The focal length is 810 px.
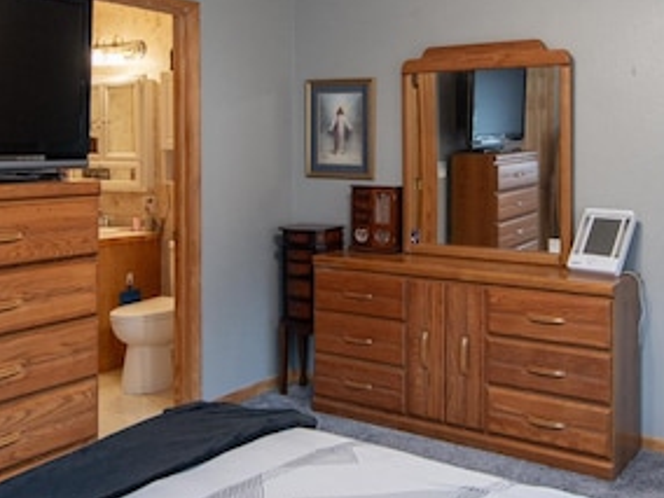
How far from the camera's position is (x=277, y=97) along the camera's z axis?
14.9 ft

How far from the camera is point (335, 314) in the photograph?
416cm

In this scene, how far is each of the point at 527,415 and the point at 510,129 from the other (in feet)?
4.44

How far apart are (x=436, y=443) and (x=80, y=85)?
222cm

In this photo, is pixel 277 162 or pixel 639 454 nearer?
pixel 639 454

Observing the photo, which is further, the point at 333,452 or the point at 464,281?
the point at 464,281

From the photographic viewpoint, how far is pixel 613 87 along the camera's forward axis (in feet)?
12.0

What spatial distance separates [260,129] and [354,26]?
77 cm

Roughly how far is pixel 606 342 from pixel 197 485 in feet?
6.90

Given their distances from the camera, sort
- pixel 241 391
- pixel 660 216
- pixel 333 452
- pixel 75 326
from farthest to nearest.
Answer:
pixel 241 391, pixel 660 216, pixel 75 326, pixel 333 452

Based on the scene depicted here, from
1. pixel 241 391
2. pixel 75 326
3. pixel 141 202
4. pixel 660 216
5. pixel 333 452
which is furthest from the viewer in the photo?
pixel 141 202

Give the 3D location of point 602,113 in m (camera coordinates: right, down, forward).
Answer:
(1.26, -0.63, 3.71)

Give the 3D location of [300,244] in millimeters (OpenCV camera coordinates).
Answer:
(-167, -33, 4397)

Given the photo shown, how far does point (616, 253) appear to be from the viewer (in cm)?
359

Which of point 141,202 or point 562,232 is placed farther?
point 141,202

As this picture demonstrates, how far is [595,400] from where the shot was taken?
3.39 m

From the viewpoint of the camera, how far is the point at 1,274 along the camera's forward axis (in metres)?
2.61

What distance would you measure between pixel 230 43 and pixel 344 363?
1758mm

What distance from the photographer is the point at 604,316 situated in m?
3.33

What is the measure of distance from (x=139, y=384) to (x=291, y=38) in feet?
7.04

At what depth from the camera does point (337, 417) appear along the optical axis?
420cm

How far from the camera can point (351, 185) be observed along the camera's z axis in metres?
4.51

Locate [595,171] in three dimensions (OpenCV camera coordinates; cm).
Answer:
(123, -37, 376)
